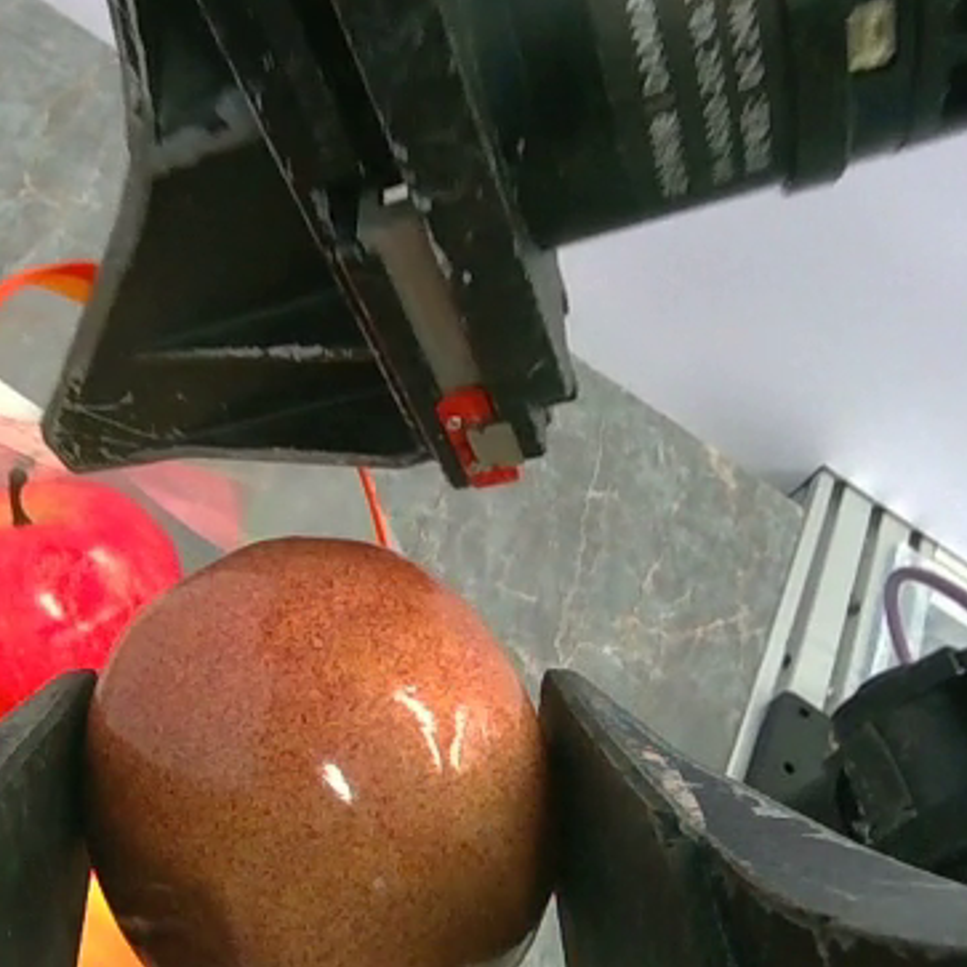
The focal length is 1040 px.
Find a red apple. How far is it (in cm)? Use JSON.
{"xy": [59, 555], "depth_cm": 29.0}
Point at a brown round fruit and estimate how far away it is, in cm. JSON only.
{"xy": [318, 789], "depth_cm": 10.8}
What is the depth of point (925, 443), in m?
0.632
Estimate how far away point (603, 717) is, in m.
0.121
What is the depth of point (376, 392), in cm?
17.1
